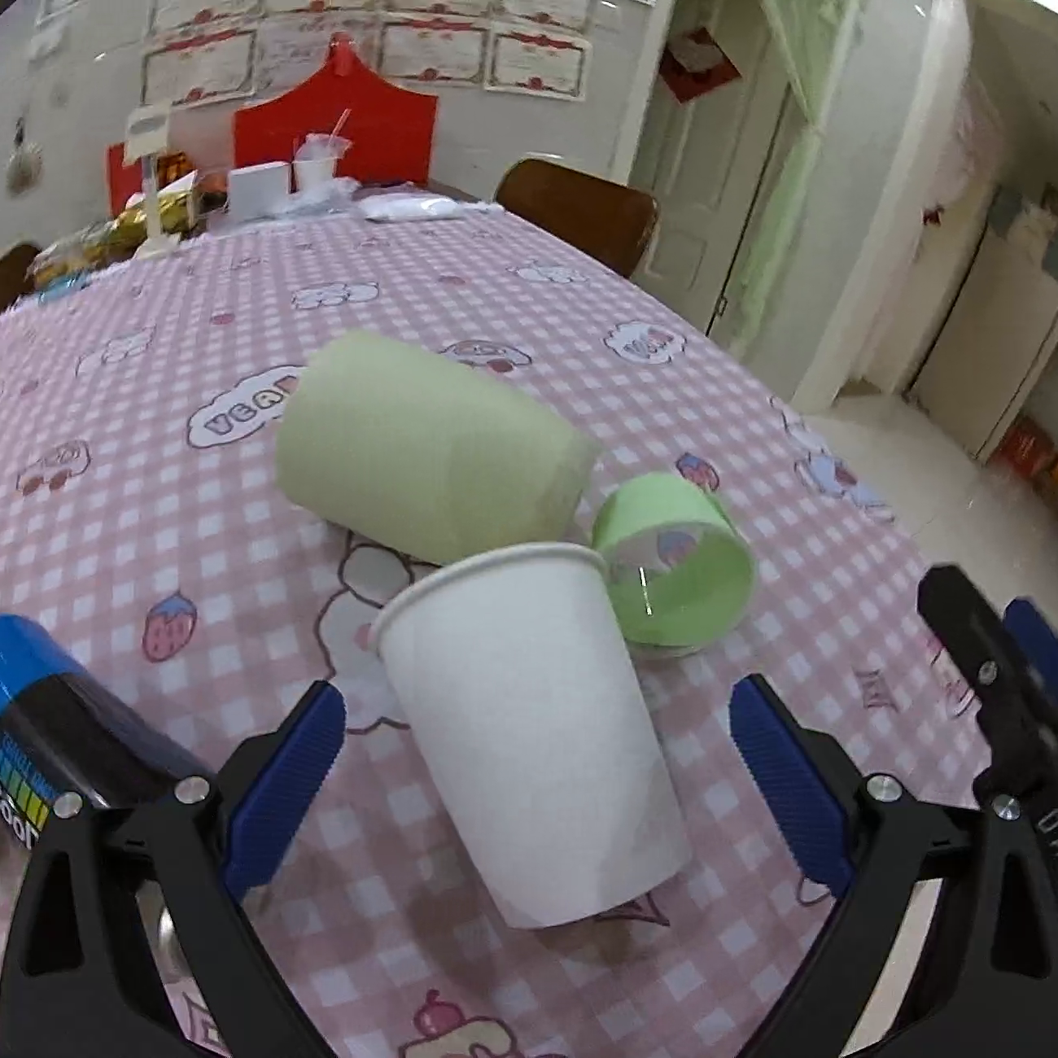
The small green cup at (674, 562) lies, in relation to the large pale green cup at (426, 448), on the right side of it in the image.
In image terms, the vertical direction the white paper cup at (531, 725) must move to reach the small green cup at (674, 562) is up.
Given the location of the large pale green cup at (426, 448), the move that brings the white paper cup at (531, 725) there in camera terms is 3.4 centimeters left, 7.1 centimeters up and 4.9 centimeters forward.
